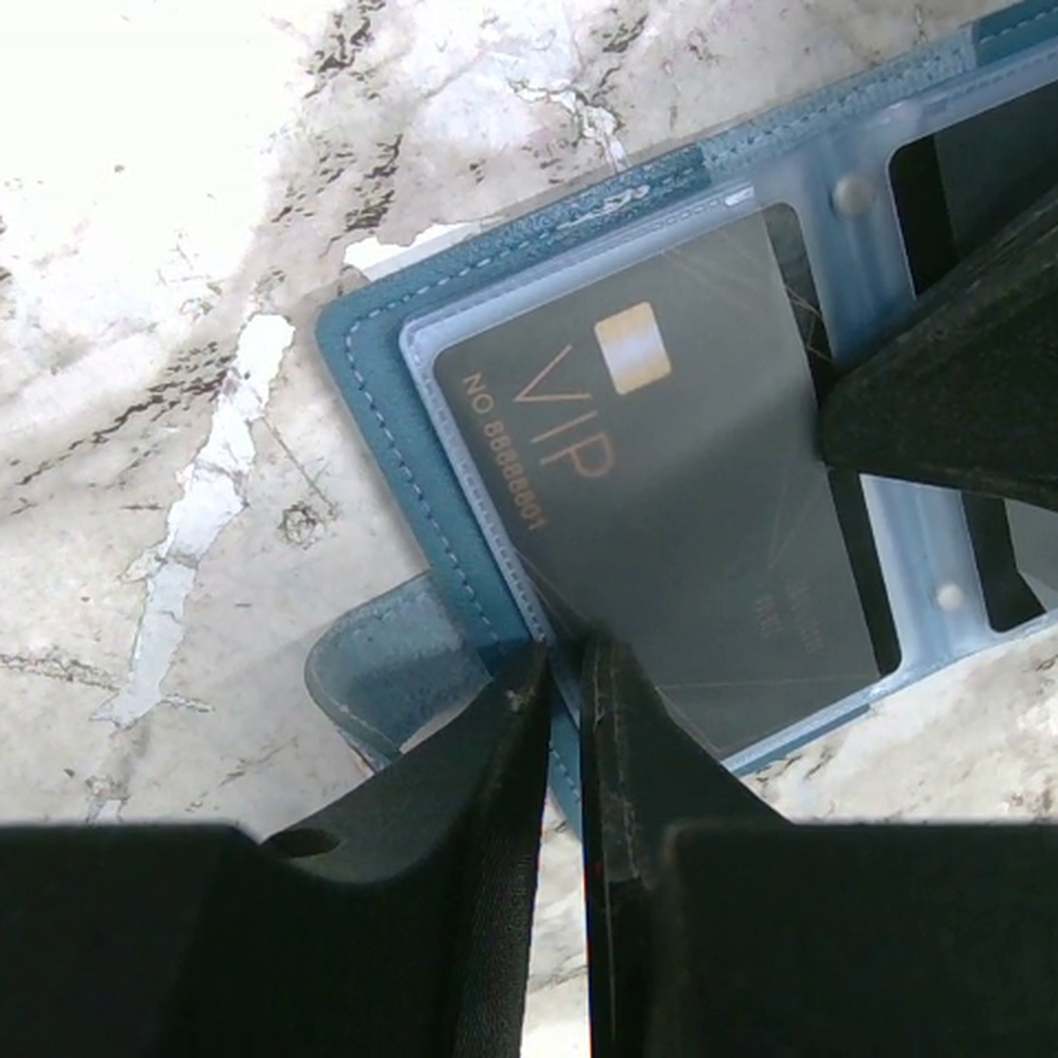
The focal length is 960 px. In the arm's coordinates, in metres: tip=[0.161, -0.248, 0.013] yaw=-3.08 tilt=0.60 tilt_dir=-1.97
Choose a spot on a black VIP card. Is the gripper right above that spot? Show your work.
Black VIP card: at (629, 397)
Going straight down, the gripper lands at: (558, 642)
Error right in the image: about 0.009 m
Error up in the image: about 0.041 m
Image right, in the arm's axes = (cos(yaw), sin(yaw)) = (cos(-3.08), sin(-3.08)) = (-0.998, -0.062)
Image up, in the arm's axes = (-sin(yaw), cos(yaw)) = (0.062, -0.998)
Move = error right * image right + error up * image up = 0.009 * (-0.998, -0.062) + 0.041 * (0.062, -0.998) = (-0.006, -0.041) m
Target = tip + move = (0.161, -0.248) + (-0.006, -0.041) = (0.155, -0.289) m
Distance to move = sqrt((-0.006)^2 + (-0.041)^2) = 0.041 m
Lined up (within 0.02 m)? 0.041 >= 0.02, so no
